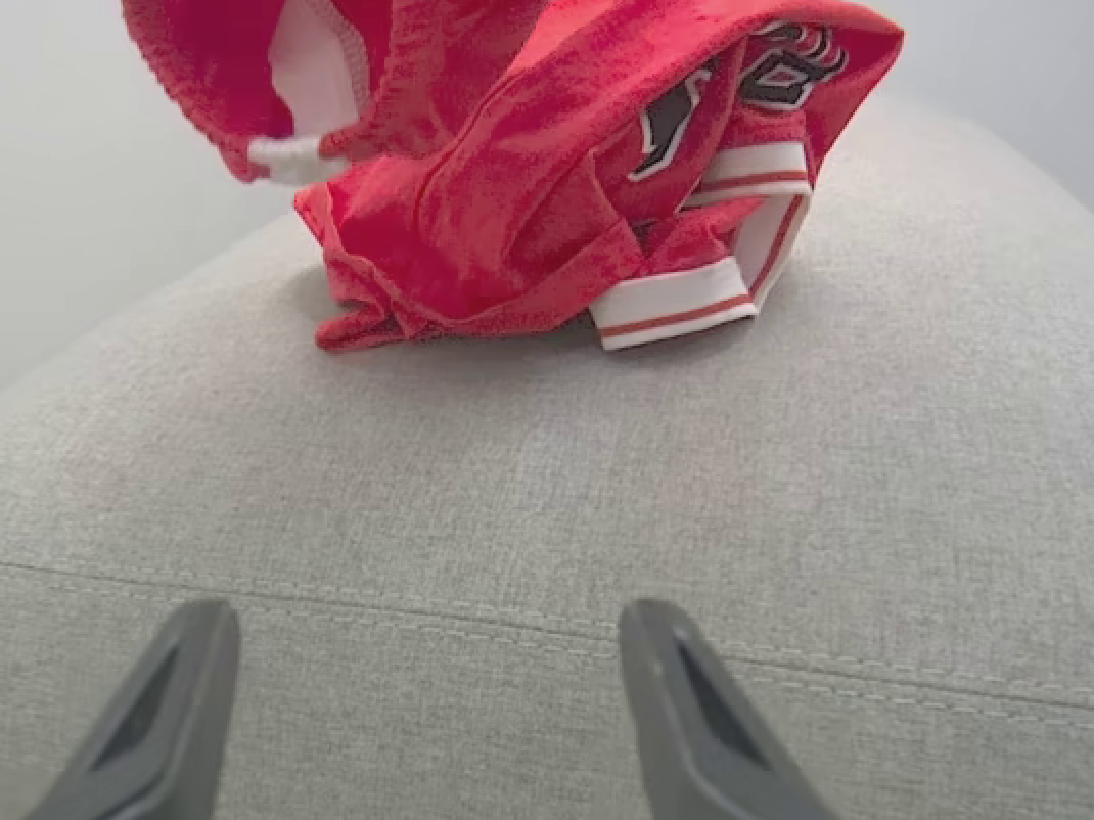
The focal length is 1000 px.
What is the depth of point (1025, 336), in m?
0.357
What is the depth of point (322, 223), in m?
0.386
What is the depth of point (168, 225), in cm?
102.8
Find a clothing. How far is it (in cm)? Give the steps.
Location: (616, 189)
Edge pixels: (302, 217), (848, 120)
Size in the image = sqrt((848 - 302)^2 + (217 - 120)^2) = 555 px
Physical size ≈ 20.6 cm
Distance from the camera = focal length * physical size / size in the image = 1000 * 20.6 / 555 = 37.1 cm
